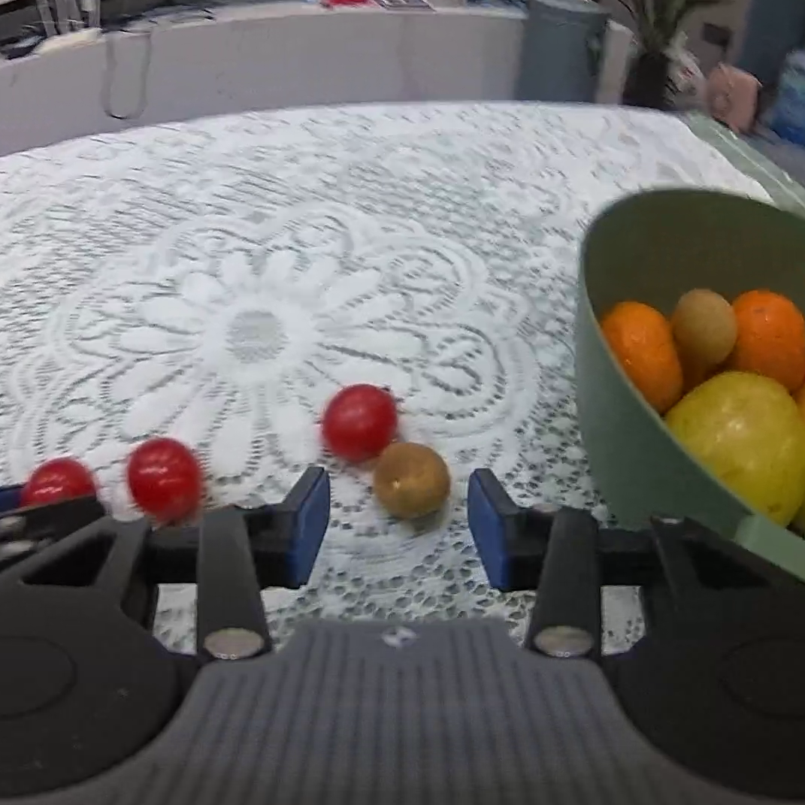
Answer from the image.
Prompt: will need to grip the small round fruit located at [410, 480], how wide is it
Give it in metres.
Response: About 0.026 metres.

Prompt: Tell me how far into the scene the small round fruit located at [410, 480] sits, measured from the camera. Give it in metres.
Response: About 0.187 metres.

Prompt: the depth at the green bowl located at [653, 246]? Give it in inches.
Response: About 9.0 inches.

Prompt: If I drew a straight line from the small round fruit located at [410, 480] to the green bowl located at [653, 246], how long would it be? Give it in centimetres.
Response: About 14.5 centimetres.

